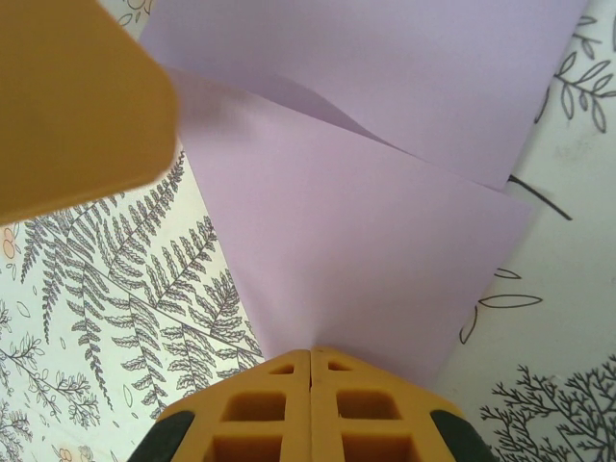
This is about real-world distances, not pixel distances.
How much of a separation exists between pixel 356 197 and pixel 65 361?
0.467ft

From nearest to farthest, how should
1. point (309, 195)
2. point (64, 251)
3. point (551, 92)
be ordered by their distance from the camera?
point (551, 92), point (309, 195), point (64, 251)

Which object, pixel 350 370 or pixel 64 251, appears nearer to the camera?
pixel 350 370

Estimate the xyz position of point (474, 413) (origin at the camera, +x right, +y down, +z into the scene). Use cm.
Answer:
(3.4, 3.8, 7.8)

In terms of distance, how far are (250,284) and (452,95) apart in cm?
6.5

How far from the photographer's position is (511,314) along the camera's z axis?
0.238 feet

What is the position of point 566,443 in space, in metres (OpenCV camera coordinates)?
(0.048, 0.040, 0.071)

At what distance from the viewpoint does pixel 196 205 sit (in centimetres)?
10.7

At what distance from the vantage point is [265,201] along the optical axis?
9.5 centimetres

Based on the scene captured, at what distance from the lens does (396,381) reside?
0.241 feet

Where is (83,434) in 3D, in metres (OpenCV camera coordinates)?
(-0.092, 0.083, 0.153)

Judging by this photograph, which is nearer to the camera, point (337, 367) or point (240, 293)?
point (337, 367)

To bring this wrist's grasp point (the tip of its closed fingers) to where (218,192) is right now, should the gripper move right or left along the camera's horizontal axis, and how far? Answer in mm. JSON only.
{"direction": "left", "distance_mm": 25}

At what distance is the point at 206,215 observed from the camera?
106 millimetres

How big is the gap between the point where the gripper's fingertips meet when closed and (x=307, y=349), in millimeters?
5

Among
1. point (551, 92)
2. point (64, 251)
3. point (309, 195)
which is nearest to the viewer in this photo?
point (551, 92)

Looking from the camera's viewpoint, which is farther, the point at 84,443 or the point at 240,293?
the point at 84,443

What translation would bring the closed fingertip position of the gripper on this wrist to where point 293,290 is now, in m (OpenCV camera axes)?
(-0.005, -0.019, 0.001)

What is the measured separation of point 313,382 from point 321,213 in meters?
0.04

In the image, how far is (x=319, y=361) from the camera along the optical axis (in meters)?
0.08

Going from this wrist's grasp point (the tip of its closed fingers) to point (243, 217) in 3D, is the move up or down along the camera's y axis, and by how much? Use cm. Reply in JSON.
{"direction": "up", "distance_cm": 3.8}

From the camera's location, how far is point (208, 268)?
10.8 centimetres

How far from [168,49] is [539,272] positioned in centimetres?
10.5

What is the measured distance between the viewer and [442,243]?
0.251ft

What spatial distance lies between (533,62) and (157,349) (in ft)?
0.41

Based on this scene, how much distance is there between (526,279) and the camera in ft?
0.23

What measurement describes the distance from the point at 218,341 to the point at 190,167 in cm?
5.0
